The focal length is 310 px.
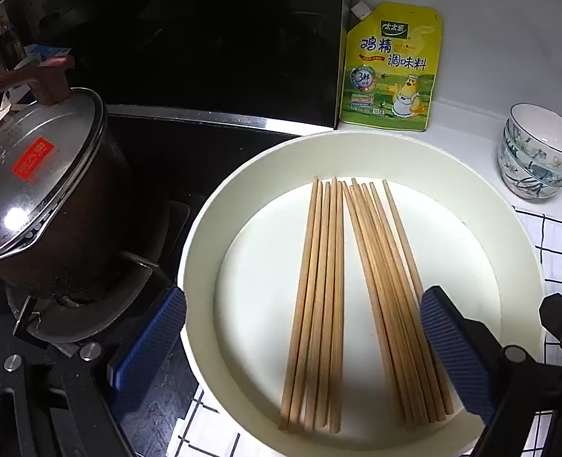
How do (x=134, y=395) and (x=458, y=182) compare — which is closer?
(x=134, y=395)

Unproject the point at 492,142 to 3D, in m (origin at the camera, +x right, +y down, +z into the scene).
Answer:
(0.320, -0.126, 0.379)

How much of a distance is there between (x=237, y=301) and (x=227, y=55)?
288 millimetres

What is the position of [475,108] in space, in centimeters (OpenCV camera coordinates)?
(28.1, -17.0, 36.4)

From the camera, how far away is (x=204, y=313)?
0.236 m

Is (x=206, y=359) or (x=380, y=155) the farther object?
(x=380, y=155)

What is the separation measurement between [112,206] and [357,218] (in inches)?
8.76

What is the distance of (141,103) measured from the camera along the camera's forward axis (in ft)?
1.481

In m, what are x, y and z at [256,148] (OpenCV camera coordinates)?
(-0.032, -0.103, 0.393)

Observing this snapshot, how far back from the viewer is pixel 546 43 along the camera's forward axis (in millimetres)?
237

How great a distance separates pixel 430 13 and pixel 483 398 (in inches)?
15.72

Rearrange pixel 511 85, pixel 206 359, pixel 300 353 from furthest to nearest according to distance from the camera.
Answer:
1. pixel 511 85
2. pixel 300 353
3. pixel 206 359

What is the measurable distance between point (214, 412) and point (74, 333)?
0.462 feet

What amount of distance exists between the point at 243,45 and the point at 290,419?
1.252 ft

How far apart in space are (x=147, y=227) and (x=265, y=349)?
15.2cm

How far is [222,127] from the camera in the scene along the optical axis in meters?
0.423

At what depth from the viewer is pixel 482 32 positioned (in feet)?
0.896

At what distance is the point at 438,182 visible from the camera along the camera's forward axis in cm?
28.3

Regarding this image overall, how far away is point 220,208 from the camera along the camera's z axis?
0.257 metres

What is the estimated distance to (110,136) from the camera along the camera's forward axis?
0.227m

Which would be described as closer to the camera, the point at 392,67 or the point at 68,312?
the point at 68,312

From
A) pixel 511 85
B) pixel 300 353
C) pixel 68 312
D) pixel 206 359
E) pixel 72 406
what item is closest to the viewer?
pixel 72 406

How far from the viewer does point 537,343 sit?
0.162 metres
